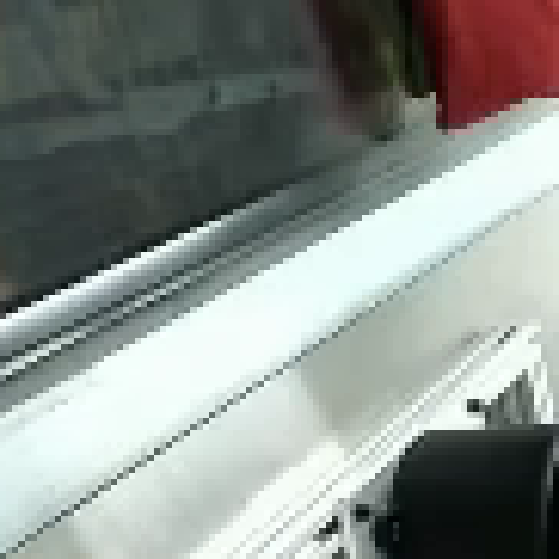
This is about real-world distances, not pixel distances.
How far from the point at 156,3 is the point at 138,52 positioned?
0.025 metres

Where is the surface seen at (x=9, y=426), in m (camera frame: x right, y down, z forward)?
(-0.087, 0.047, 0.471)

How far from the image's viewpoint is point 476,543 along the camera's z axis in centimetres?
61.2

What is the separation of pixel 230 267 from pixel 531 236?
32.3 centimetres

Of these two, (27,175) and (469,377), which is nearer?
(27,175)

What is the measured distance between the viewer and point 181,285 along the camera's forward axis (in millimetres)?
562

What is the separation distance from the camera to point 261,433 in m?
0.591

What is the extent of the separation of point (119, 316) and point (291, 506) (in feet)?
0.375

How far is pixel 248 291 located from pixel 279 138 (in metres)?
0.080

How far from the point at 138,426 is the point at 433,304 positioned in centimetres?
25.8

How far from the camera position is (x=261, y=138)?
0.628 metres

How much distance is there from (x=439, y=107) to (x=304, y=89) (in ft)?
0.336

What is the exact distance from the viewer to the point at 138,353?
530 millimetres

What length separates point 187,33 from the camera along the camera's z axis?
23.15 inches

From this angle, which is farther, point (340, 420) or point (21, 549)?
point (340, 420)

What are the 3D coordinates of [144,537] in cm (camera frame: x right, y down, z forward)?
(-4.8, 9.2, 52.0)

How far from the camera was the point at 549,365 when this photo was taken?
0.881 metres

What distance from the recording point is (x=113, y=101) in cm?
54.3

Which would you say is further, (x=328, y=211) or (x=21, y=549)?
(x=328, y=211)

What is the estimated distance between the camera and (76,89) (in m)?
0.525

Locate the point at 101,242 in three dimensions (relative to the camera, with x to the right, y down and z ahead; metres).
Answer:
(-0.063, -0.013, 0.529)
